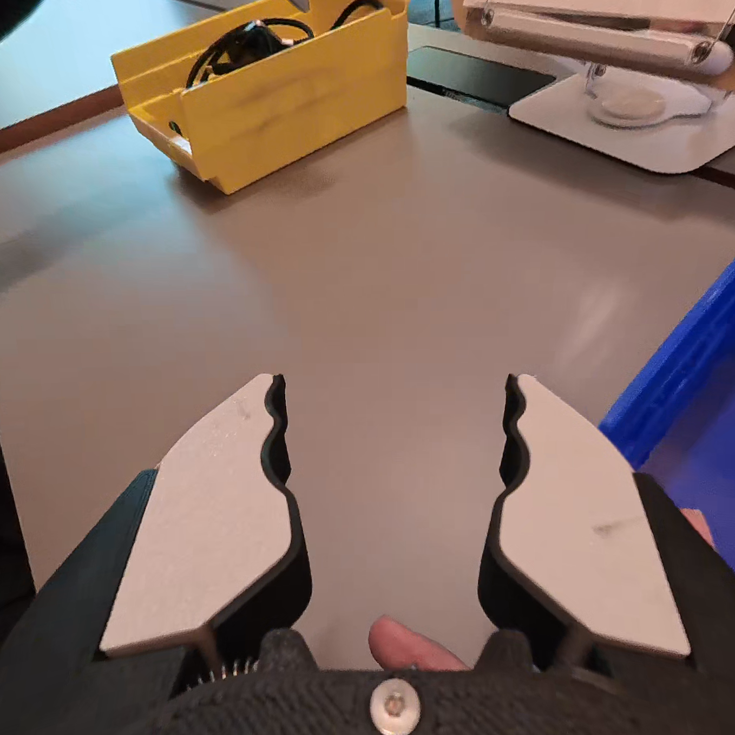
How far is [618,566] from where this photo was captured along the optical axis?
65 millimetres

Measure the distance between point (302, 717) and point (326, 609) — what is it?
18.5cm

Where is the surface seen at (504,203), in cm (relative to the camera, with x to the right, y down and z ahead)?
(12.9, -15.0, 41.2)

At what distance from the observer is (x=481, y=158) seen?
1.547 feet

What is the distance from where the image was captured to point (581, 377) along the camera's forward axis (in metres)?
0.27

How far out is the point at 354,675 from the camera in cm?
5.0

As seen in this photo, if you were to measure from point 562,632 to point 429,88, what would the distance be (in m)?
0.71

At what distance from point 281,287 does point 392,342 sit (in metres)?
0.12

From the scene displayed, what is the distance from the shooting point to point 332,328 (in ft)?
1.13

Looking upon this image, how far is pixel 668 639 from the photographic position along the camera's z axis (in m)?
0.06

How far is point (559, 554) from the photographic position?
0.07 meters

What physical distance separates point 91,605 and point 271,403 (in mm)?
58

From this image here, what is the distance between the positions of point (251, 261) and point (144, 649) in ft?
1.30

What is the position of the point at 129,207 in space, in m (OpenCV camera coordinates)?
(-0.269, -0.179, 0.535)

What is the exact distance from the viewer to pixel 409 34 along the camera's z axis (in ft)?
2.51

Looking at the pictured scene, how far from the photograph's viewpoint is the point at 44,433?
1.073 feet

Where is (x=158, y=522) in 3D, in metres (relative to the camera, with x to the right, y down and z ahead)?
(-0.037, 0.028, 0.078)
